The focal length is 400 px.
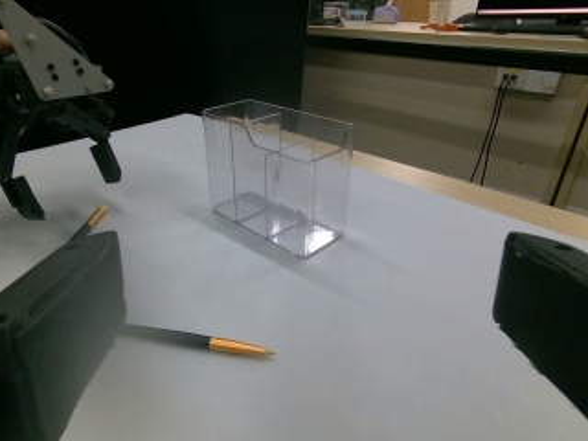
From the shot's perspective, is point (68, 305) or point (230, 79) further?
point (230, 79)

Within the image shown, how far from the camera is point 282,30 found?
1291 millimetres

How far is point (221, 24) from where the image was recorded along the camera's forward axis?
110.0 centimetres

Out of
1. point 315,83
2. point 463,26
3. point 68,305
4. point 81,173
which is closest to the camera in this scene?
point 68,305

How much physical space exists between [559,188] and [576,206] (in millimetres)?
80

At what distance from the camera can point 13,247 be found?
0.333 meters

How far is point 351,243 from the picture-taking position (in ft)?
1.143

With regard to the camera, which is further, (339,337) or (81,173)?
(81,173)

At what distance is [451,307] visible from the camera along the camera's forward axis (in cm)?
28.1

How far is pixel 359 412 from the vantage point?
208 mm

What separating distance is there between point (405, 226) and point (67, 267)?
0.340 meters

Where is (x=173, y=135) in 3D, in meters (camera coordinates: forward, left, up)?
(0.610, 0.187, 0.133)

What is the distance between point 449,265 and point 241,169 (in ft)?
0.609

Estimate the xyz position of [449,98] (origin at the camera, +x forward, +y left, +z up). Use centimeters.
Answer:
(142.2, -54.1, 42.7)

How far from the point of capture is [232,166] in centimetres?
34.4

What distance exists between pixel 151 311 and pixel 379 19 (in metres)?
1.950

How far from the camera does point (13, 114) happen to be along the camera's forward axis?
0.300 meters

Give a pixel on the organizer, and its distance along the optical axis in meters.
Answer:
[278, 173], 0.306 meters
